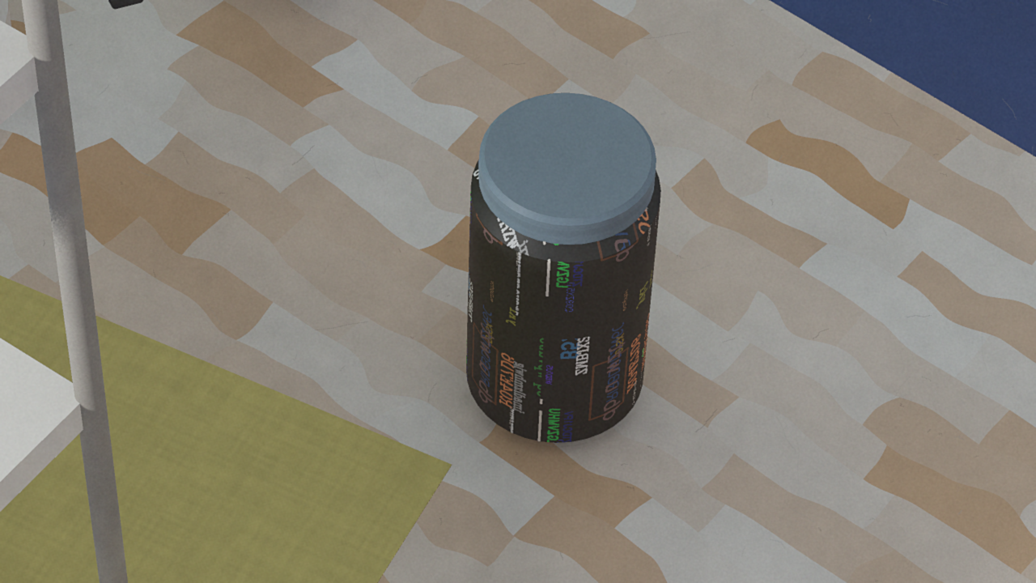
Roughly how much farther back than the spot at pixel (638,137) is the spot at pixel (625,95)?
0.21m

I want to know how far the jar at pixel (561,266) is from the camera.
1.20m

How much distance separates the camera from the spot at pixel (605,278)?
1.21m

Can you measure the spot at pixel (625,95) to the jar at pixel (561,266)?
0.23m

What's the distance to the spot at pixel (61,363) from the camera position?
1.32m

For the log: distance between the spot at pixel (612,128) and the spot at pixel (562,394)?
0.12m

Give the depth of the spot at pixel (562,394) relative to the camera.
1.26m

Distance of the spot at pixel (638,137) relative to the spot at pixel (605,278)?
0.06m

